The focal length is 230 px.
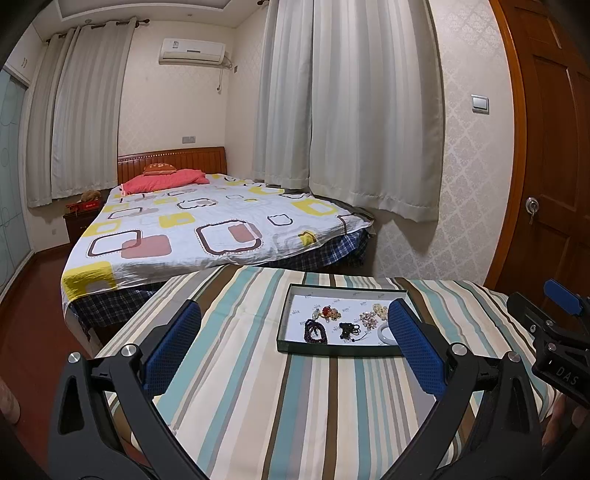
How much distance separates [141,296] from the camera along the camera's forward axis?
1.942 ft

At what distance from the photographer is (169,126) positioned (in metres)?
2.170

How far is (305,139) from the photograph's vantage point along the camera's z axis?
145.6 centimetres

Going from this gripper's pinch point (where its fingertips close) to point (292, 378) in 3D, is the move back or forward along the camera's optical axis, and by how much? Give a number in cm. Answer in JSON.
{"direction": "forward", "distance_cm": 22.1}

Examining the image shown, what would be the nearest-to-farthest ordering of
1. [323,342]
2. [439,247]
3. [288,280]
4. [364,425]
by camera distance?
[364,425] < [323,342] < [288,280] < [439,247]

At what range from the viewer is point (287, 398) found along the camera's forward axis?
0.310 meters

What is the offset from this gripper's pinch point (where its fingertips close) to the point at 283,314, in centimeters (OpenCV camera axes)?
(-2.6, 13.6, 35.7)

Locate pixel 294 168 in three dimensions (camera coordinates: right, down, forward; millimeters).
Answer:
(-3, -482, 1532)

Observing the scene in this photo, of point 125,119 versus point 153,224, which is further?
point 125,119

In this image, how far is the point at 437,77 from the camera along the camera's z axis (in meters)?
0.712

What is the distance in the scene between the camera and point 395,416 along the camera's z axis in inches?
10.25

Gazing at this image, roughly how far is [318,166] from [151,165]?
5.727ft

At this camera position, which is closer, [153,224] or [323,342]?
[323,342]

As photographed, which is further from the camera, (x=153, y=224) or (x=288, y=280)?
(x=153, y=224)

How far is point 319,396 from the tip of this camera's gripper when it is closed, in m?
0.299

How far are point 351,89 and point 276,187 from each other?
0.983 meters

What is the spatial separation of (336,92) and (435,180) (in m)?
0.760

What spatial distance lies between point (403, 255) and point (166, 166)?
2.272 meters

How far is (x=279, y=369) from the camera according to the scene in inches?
14.59

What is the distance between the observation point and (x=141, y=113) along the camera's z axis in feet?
6.105

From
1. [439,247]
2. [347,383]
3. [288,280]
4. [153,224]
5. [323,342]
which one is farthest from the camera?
[439,247]

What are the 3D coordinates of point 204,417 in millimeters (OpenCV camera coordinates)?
(-143, 282, 252)

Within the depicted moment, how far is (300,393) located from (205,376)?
0.172 m

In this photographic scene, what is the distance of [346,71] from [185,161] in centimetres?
211.8

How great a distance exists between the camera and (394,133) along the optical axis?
0.978 m

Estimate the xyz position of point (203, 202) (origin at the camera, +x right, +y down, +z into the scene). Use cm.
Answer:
(-57.7, -22.2, 133.3)

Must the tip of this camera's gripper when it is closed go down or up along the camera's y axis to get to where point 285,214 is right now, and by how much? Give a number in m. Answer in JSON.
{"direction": "up", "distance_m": 0.157}
